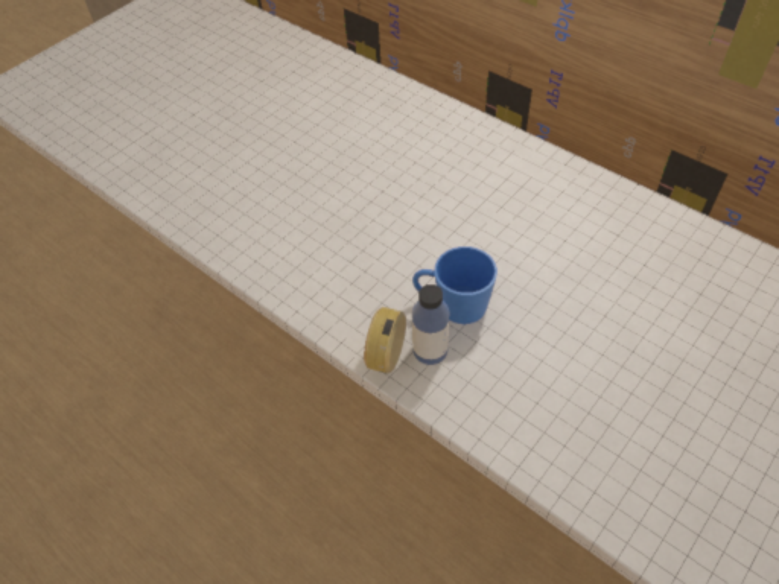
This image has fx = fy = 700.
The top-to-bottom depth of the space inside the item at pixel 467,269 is 77 millimeters.
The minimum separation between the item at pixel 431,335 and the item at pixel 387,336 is 13 millimeters.
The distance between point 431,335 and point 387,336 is 57 millimeters.
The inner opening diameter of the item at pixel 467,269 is 79 millimeters.
